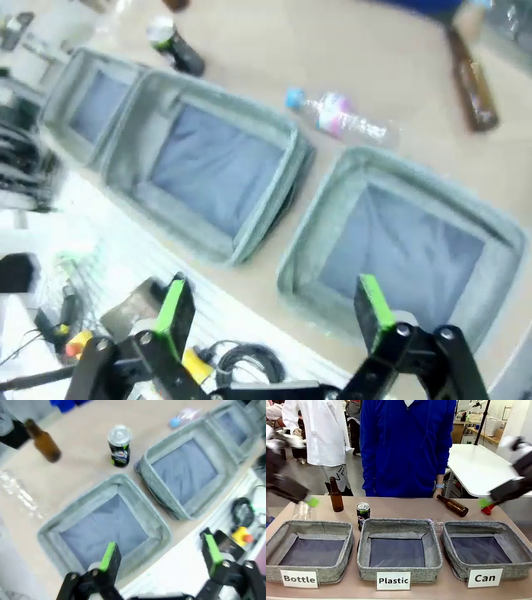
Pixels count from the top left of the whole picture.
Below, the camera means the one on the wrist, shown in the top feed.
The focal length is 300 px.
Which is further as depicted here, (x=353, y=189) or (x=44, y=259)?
(x=44, y=259)

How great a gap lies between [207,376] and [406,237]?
1.564 ft

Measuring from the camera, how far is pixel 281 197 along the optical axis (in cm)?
39.0

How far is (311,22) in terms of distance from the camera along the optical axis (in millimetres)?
481

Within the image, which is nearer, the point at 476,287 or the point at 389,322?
the point at 389,322

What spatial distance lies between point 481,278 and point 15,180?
8.207ft

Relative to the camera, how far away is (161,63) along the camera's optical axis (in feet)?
1.89

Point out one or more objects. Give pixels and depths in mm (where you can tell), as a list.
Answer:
- clear bottle (340, 116)
- dark can (174, 45): 442 mm
- brown bottle (469, 79): 347 mm
- desk (274, 50): 495 mm

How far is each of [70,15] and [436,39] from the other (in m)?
2.24

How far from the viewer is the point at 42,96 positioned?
61.67 inches

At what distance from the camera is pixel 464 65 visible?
35.3 centimetres

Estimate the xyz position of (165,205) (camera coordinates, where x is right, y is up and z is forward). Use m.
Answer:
(-0.176, 0.003, 0.506)

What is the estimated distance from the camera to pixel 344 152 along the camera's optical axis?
13.89 inches

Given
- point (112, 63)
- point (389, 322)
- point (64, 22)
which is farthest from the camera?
point (64, 22)

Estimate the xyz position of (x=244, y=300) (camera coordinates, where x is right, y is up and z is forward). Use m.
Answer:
(-0.034, -0.147, 0.455)

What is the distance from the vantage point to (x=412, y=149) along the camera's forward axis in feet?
1.33

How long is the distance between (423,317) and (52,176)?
2.38m

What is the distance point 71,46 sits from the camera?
1.60 m
